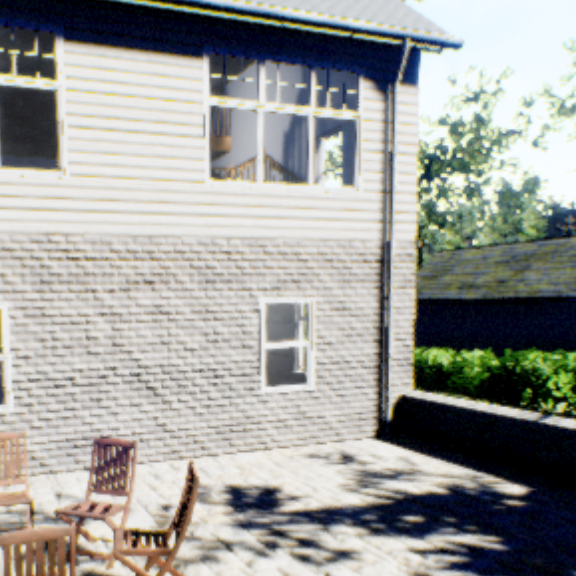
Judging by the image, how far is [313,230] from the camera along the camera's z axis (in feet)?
36.5

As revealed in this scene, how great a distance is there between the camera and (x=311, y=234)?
437 inches

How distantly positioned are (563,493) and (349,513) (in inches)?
116

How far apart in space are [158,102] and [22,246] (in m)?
2.97

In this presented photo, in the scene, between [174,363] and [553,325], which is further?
[553,325]

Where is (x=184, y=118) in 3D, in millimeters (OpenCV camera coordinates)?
(-1649, -2513, 10045)

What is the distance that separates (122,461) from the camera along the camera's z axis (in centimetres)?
616

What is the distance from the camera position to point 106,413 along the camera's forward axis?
9271mm

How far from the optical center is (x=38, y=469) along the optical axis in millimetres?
8741

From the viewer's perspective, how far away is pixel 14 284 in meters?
8.71

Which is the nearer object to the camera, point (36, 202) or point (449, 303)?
point (36, 202)

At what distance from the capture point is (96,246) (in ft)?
30.5

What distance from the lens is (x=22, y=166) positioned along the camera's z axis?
18139 millimetres

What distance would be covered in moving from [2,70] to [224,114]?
7796 millimetres

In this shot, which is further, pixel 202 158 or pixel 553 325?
pixel 553 325

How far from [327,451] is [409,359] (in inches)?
100

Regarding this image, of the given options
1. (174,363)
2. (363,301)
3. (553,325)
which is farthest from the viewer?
(553,325)

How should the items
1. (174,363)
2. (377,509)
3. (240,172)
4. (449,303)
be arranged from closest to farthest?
(377,509) < (174,363) < (240,172) < (449,303)

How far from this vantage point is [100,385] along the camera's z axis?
9246 millimetres

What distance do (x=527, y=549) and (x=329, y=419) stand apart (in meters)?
5.02

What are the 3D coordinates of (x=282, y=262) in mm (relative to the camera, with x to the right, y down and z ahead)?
(-170, -370, 10811)

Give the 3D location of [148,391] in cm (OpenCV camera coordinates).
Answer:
(-220, 163, 961)

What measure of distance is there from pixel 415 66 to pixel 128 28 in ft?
16.8
